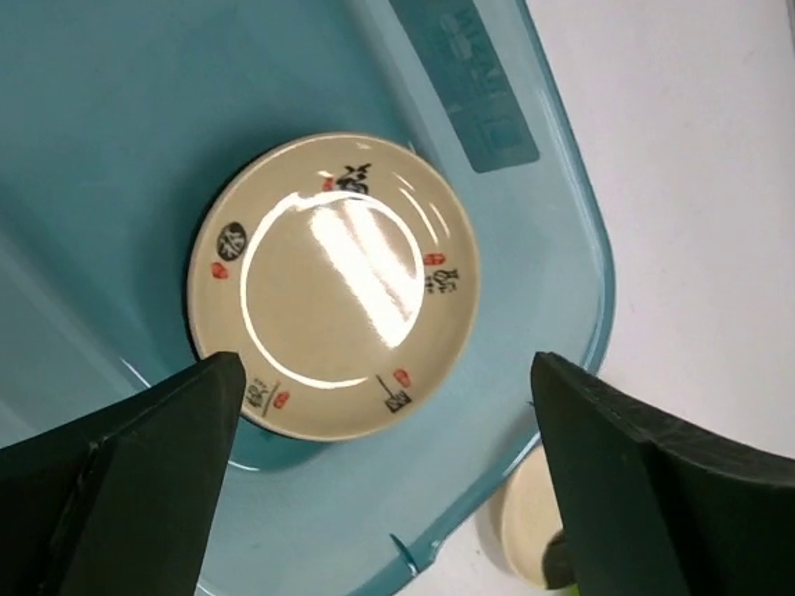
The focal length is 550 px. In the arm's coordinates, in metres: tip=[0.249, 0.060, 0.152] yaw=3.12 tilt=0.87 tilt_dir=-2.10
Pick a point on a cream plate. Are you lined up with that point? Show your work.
Cream plate: at (335, 264)
Going straight down, the gripper lands at: (262, 302)
Offset right in the picture ≈ 0.038 m
Offset up in the picture ≈ 0.016 m
Picture right, in the arm's axes = (cos(yaw), sin(yaw)) = (cos(3.12), sin(3.12)) = (-1.000, 0.022)
Picture up, in the arm's axes = (-sin(yaw), cos(yaw)) = (-0.022, -1.000)
Move = offset right * picture right + offset up * picture up = 0.038 * (-1.000, 0.022) + 0.016 * (-0.022, -1.000) = (-0.038, -0.015) m
Target = tip + move = (0.249, 0.060) + (-0.038, -0.015) = (0.211, 0.045) m
Length of the move = sqrt((-0.038)^2 + (-0.015)^2) = 0.041 m
Lined up (within 0.02 m)? 0.041 >= 0.02, so no
